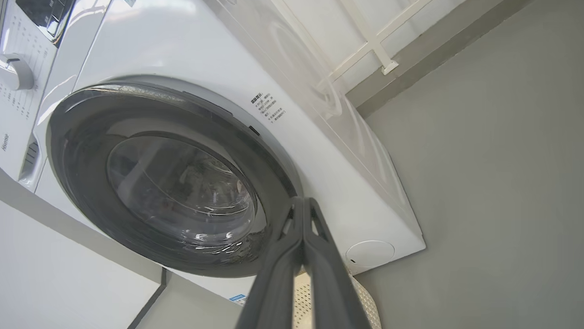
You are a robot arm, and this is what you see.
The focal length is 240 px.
From the lens, the machine at x=324, y=151 is about 374mm away.
The distance between the lens and the spot at pixel x=256, y=59 is 310mm.
The camera is separated from the spot at pixel x=261, y=102 by 340mm.
From the lens, the spot at pixel x=376, y=116 is about 1050mm away.
